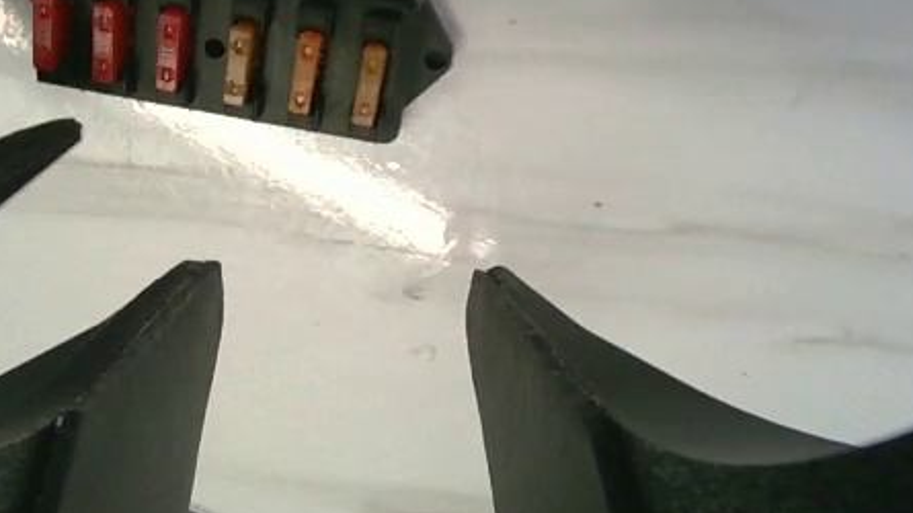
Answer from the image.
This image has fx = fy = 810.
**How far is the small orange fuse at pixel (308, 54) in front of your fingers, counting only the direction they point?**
6.2 centimeters

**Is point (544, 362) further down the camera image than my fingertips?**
yes

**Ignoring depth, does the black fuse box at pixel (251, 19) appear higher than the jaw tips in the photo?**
yes

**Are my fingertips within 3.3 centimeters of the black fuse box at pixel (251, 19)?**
no

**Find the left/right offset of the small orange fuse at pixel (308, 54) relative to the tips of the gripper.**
0.6 centimeters to the left

